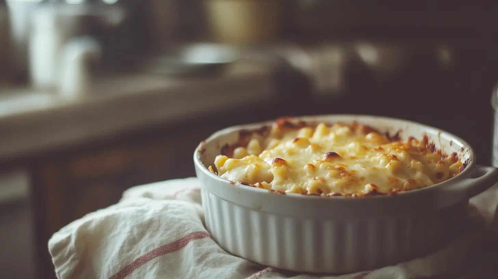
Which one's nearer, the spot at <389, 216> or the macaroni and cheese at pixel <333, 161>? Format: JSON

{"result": "spot at <389, 216>"}

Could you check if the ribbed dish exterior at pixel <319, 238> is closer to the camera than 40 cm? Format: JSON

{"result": false}

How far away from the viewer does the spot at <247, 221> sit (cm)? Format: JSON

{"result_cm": 55.7}

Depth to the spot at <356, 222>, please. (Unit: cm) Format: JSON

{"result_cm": 52.4}

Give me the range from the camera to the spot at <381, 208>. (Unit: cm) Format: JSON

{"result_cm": 51.3}

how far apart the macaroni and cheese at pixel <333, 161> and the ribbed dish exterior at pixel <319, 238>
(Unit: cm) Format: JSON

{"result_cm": 8.5}

